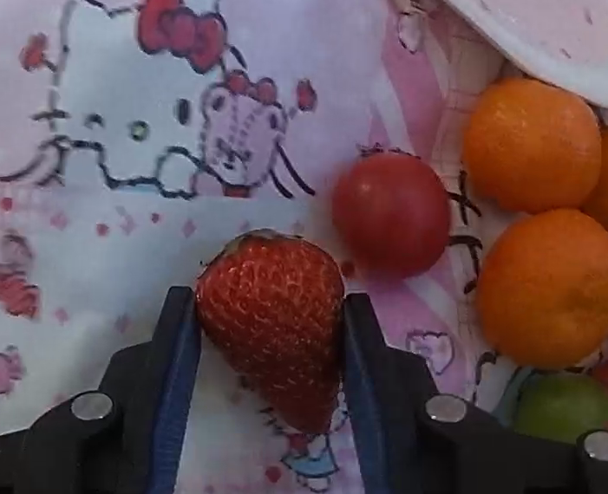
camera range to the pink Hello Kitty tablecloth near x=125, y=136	11.8 centimetres
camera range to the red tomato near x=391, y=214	13.2 centimetres
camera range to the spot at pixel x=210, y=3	12.0 centimetres
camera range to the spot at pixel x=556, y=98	14.0 centimetres
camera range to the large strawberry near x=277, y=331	10.9 centimetres
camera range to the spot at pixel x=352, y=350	10.4 centimetres
